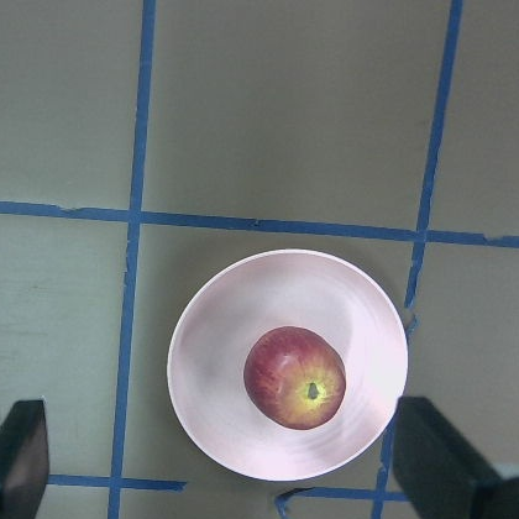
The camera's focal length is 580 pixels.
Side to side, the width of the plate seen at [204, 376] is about 19.7 cm.
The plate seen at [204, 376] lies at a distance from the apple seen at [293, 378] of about 9.3 cm.
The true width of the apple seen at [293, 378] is 7.8 cm.
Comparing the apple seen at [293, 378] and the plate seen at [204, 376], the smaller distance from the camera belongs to the apple.
